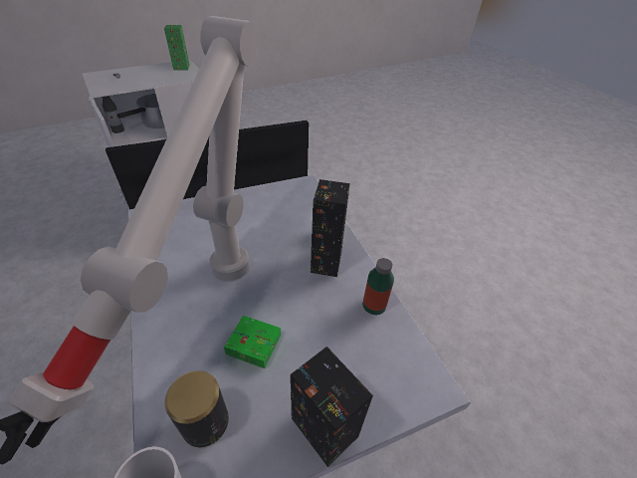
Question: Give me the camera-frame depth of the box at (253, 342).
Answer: 64.8 cm

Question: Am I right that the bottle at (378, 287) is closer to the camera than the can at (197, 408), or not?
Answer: no

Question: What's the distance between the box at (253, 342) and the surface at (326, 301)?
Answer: 18.4 cm

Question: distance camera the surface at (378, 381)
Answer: 63.2 cm

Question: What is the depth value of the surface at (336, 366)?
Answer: 48.1 cm

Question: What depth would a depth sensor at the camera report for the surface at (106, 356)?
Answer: 150.7 cm

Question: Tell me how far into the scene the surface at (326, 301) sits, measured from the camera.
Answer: 75.7 cm

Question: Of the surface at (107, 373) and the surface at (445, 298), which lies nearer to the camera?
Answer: the surface at (107, 373)

